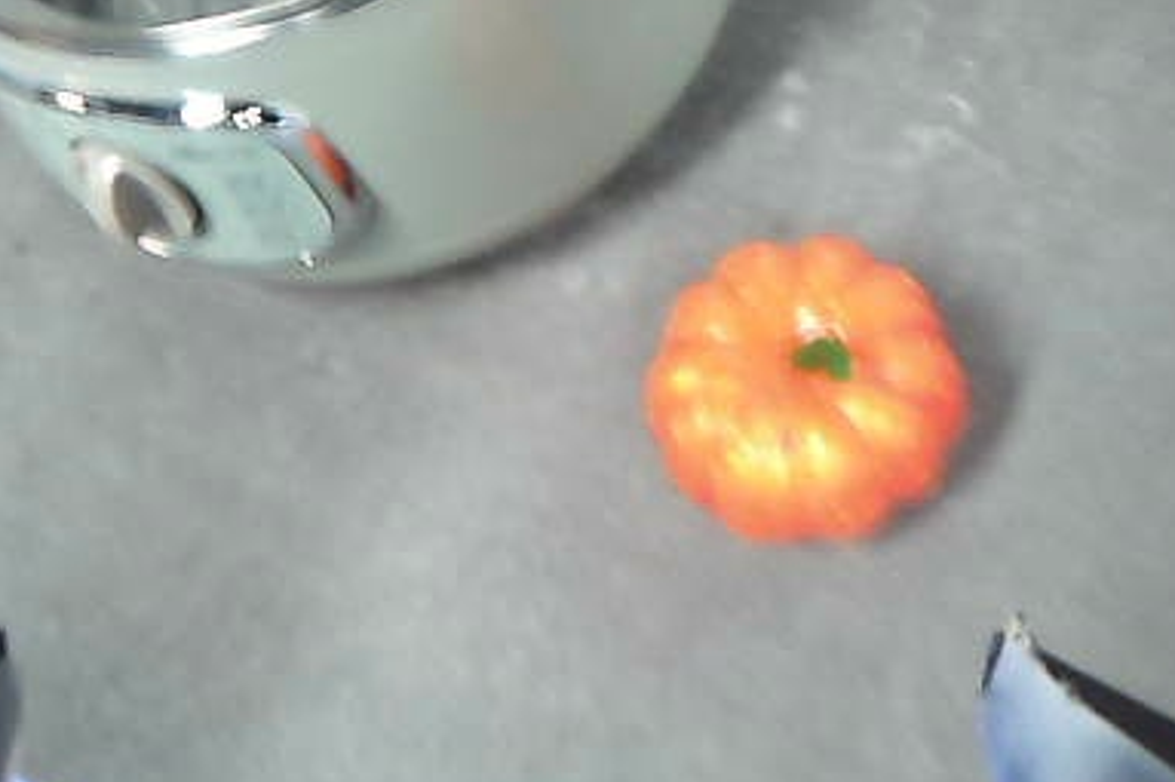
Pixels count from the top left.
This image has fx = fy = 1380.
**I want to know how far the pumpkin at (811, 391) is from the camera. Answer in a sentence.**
Its depth is about 350 mm.

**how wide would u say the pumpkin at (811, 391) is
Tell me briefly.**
83 mm wide.

